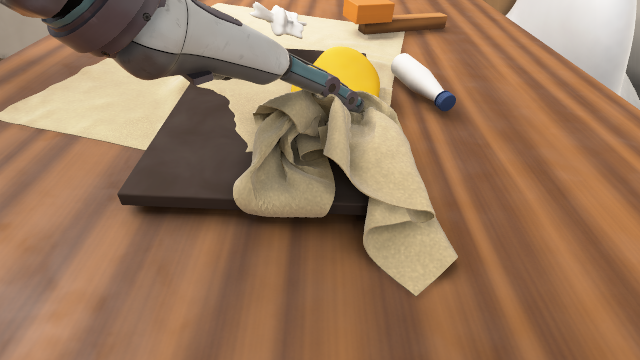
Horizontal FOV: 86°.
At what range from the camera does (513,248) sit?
28.9 centimetres

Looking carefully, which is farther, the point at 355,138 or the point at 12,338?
the point at 355,138

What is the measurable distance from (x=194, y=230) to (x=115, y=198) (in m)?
0.085

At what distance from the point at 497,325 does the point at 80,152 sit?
40.5 cm

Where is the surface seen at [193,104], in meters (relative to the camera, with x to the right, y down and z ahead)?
(-0.145, -0.087, 0.396)

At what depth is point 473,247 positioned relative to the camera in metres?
0.287

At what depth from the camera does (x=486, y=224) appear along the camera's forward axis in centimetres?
30.9

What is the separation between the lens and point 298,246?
0.277 m

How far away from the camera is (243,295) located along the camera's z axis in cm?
24.1

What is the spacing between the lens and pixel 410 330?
0.229 m

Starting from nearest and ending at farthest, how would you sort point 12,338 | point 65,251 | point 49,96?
1. point 12,338
2. point 65,251
3. point 49,96

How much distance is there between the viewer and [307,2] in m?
0.857

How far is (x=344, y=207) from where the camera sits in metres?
0.289

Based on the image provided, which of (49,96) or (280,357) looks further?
(49,96)

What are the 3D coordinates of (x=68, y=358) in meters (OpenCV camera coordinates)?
(-0.149, 0.106, 0.204)

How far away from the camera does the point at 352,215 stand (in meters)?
0.307

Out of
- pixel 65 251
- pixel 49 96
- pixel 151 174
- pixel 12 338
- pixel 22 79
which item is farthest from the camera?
pixel 22 79

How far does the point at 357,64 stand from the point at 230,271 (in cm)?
30.5

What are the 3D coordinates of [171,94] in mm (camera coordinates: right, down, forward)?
(-191, -110, 442)

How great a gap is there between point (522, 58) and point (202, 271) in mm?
674

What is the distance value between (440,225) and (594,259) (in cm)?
12.5

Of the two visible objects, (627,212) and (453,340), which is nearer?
(453,340)

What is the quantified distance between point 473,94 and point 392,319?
398mm
